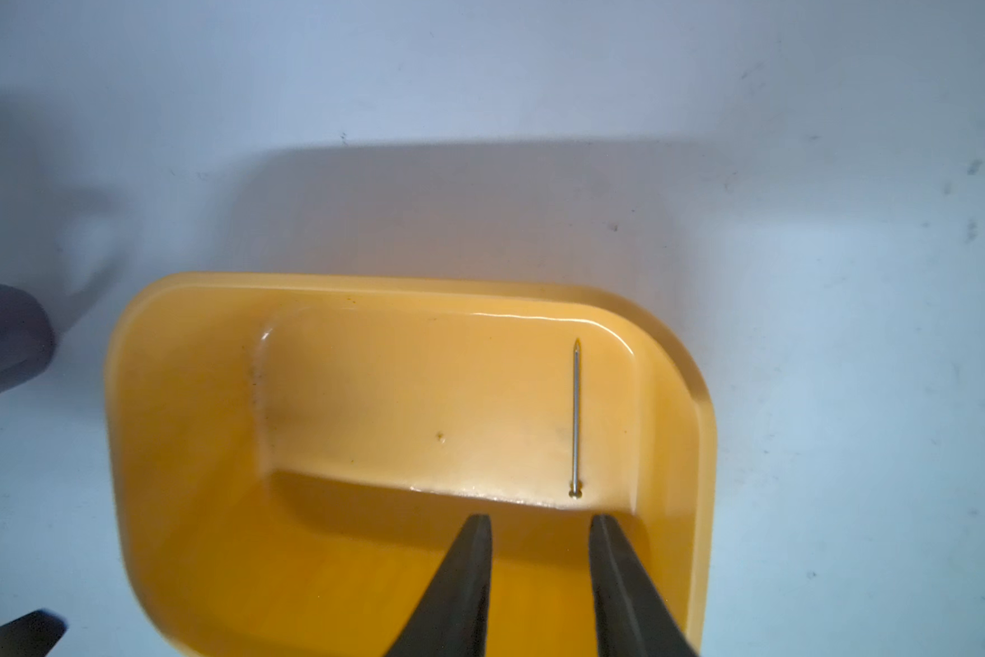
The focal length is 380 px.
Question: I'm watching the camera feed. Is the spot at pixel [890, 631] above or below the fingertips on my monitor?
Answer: below

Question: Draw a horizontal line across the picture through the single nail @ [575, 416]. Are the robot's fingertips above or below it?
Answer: below

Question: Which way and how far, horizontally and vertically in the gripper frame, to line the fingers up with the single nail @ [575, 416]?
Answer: right 0.7 inches; down 1.5 inches

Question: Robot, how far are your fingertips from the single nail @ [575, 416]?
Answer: 3.8 inches

